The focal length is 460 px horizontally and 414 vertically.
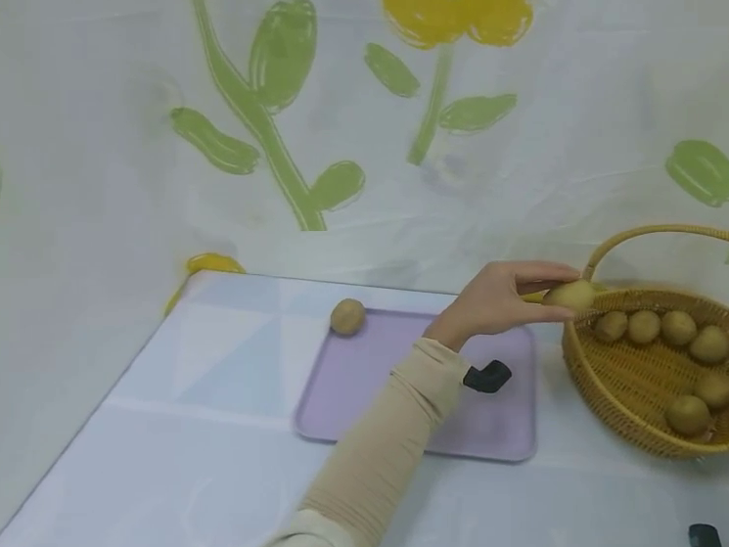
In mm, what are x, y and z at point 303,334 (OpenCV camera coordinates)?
(-85, 97, 699)

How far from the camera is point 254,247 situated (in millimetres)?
765

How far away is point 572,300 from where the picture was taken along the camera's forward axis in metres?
0.457

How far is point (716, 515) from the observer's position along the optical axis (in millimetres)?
462

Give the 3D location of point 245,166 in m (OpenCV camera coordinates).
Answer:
(-0.156, -0.159, 0.645)

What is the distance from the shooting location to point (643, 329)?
58.6 cm

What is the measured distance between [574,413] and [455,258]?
0.289m

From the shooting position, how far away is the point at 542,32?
42.2 centimetres

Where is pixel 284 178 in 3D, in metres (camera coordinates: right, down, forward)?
(-0.106, -0.143, 0.648)

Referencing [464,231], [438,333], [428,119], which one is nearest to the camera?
[438,333]

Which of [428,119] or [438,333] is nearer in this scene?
[438,333]

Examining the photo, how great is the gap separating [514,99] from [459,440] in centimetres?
45.0

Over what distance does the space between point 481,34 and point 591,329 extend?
464 mm

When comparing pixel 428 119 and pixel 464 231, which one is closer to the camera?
pixel 428 119

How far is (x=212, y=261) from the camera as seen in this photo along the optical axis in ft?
2.654

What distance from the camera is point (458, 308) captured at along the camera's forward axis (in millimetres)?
472

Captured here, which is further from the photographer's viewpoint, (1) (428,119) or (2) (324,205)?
(2) (324,205)

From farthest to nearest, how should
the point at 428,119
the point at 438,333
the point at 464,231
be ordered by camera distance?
1. the point at 464,231
2. the point at 428,119
3. the point at 438,333

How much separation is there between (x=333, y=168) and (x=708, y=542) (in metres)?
0.632

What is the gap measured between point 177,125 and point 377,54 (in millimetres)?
278

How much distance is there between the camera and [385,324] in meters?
0.695

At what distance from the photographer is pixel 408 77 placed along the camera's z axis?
497 mm

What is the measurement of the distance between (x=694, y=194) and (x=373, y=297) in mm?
482
